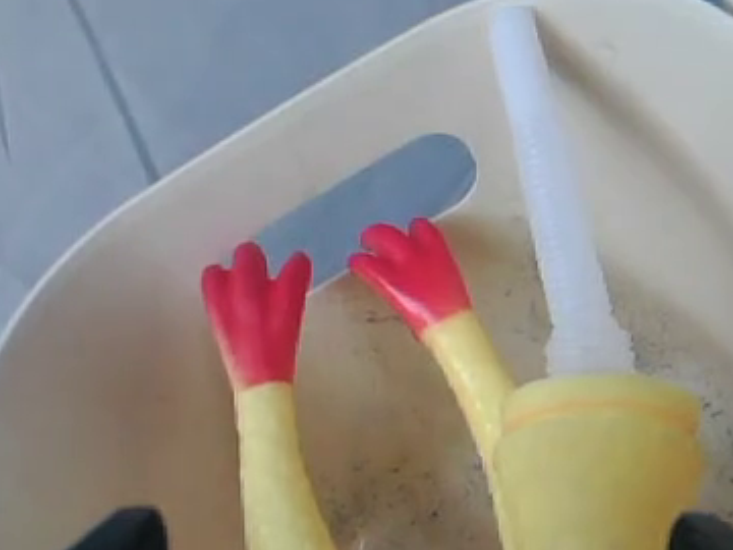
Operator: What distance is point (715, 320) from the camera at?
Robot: ~27.2 cm
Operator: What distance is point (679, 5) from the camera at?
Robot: ~20.4 cm
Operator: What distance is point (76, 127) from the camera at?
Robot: ~36.8 cm
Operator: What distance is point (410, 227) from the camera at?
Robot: ~26.5 cm
